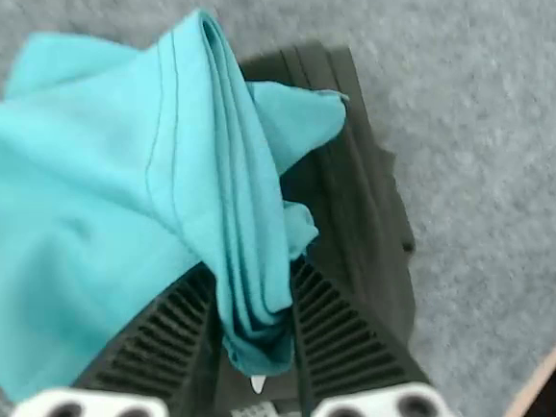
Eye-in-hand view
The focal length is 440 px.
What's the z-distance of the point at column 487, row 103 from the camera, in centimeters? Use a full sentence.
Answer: Seen from the camera, the point at column 487, row 103 lies at a depth of 23.3 centimeters.
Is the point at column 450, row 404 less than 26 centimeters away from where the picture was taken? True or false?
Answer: true
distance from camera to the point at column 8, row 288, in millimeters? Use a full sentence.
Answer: The camera is separated from the point at column 8, row 288 by 144 millimeters.
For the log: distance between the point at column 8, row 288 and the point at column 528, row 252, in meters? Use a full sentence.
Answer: The segment joining the point at column 8, row 288 and the point at column 528, row 252 has a length of 0.229 meters.
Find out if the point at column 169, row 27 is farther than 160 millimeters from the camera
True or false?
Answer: true
